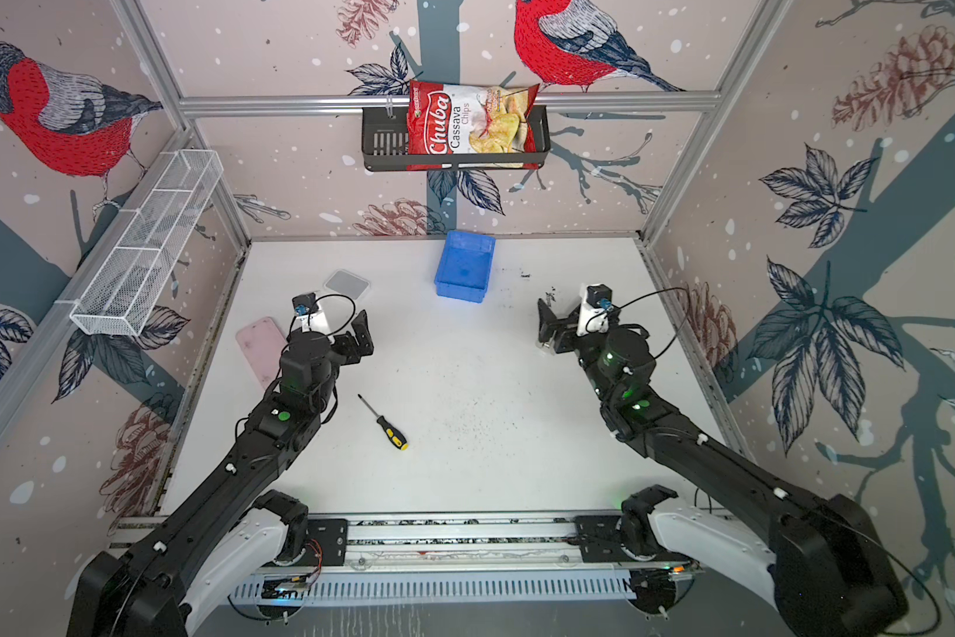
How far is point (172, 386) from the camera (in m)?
0.950
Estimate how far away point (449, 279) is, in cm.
113.3
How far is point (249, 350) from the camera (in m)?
0.979
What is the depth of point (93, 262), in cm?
69.9
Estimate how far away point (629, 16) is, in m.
0.843
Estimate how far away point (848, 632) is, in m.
0.393
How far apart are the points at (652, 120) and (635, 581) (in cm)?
94.4
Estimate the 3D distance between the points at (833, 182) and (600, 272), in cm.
52.7
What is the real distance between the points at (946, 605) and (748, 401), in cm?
37.8
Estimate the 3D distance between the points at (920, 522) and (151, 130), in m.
1.434
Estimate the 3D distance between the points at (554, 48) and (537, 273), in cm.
53.8
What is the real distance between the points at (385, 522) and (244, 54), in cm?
97.1
